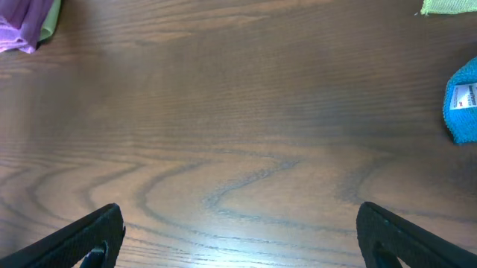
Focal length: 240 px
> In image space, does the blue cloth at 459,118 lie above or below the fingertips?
above
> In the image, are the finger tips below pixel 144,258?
no
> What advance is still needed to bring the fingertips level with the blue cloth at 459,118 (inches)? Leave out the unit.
4.7
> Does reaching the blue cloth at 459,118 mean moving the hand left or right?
right
